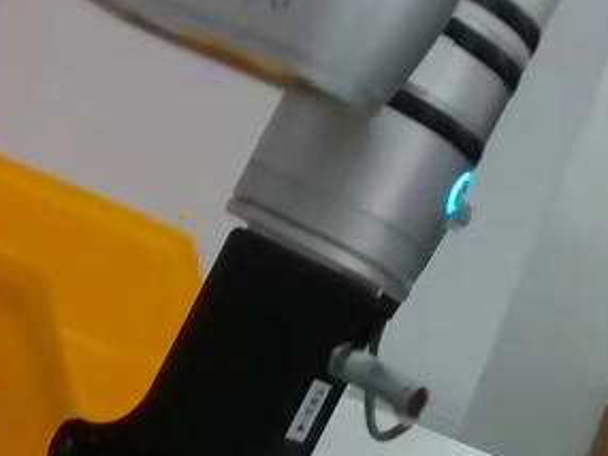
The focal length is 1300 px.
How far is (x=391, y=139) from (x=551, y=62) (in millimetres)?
529

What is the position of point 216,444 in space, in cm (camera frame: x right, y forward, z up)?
(-2.3, 33.6, -5.6)

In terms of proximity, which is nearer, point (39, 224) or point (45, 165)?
point (39, 224)

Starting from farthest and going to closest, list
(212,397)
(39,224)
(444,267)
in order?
(444,267) → (39,224) → (212,397)

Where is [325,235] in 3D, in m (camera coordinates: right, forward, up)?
(0.005, 0.332, -0.002)

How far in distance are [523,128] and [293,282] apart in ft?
1.778

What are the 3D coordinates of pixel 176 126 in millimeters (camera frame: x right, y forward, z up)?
(-86, 887, 68)

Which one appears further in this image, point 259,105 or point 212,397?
point 259,105

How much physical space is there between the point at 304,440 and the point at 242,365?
0.088 ft

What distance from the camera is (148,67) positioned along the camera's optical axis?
884mm

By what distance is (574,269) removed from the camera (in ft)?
10.177

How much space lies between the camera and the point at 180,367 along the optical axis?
0.342 metres

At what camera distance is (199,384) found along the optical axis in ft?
1.112

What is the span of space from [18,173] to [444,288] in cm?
37.4

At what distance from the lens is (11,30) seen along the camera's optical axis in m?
0.897

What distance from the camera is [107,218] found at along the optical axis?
0.568 m

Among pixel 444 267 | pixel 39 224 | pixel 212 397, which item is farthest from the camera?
pixel 444 267

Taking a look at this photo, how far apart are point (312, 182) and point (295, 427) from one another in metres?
0.064

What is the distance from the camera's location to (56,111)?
2.953 ft

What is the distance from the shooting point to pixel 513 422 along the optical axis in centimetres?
317.7

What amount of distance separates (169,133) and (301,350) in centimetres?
57.0

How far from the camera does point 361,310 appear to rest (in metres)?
0.334
